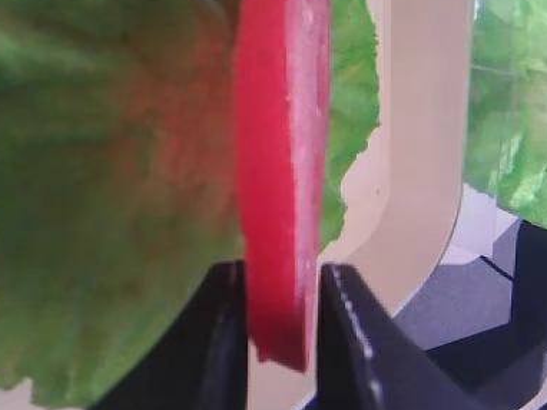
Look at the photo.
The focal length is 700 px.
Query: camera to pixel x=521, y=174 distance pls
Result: about 28.9cm
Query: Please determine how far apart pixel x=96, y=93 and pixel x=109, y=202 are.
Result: about 2.2cm
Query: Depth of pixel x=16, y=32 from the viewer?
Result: about 10.7cm
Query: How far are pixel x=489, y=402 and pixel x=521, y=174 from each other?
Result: about 22.7cm
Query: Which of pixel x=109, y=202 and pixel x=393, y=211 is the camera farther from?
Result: pixel x=393, y=211
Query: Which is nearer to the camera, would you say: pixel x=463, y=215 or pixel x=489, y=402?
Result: pixel x=463, y=215
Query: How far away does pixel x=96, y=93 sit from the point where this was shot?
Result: about 12.3cm
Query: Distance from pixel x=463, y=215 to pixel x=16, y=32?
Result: about 21.8cm
